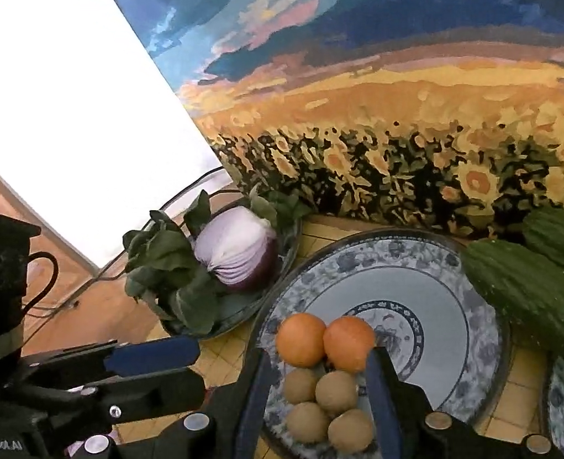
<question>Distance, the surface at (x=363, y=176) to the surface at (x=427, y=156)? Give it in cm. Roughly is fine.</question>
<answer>6</answer>
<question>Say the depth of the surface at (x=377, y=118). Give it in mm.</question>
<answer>203</answer>
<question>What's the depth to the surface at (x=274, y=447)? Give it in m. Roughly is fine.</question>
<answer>0.17</answer>
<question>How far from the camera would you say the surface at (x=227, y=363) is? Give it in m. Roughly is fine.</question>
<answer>0.26</answer>
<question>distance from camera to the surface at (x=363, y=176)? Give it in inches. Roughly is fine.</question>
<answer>10</answer>
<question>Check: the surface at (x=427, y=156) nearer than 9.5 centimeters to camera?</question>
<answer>No</answer>
